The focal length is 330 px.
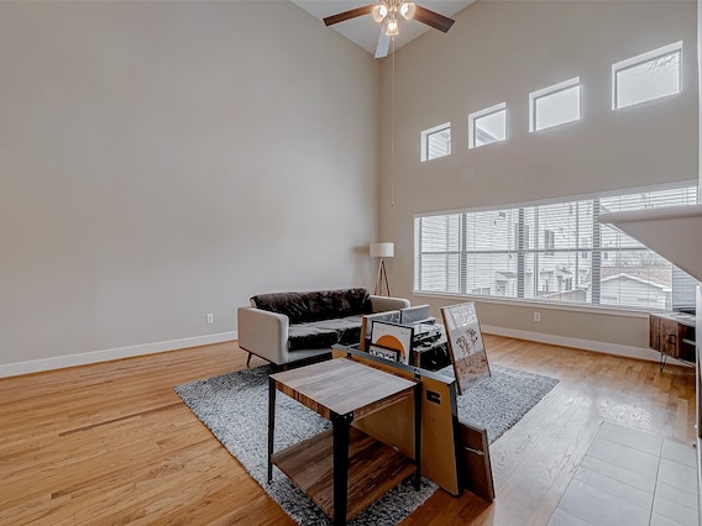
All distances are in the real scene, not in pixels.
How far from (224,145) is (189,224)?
3.89 feet

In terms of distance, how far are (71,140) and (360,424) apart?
12.9 ft

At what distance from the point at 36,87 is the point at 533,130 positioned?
5.81m

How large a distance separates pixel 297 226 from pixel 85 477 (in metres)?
3.92

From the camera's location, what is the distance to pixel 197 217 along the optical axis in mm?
4139

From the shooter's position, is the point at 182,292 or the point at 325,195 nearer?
the point at 182,292

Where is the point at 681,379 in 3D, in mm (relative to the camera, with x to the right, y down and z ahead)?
(3044, 1079, 3177)

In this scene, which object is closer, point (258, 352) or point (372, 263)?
point (258, 352)

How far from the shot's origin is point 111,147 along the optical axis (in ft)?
11.6

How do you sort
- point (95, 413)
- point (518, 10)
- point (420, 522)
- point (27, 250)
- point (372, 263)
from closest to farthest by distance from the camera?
point (420, 522), point (95, 413), point (27, 250), point (518, 10), point (372, 263)

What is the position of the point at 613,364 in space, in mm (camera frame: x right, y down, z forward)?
(2766, 1078, 3604)

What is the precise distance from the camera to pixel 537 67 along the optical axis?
4.57m

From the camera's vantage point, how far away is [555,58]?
4418mm

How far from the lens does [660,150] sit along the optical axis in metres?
3.67

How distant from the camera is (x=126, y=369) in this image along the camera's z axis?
10.7 ft

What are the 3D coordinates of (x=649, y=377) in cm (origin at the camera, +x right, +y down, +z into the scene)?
(282, 109, 325)

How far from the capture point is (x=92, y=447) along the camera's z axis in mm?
1961

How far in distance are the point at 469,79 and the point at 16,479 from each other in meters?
6.51

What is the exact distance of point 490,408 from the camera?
2521mm

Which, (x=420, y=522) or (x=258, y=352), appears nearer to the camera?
(x=420, y=522)

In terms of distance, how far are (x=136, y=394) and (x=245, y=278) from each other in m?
2.11

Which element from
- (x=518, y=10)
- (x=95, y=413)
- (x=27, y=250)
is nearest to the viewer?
(x=95, y=413)

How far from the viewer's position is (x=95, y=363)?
340cm
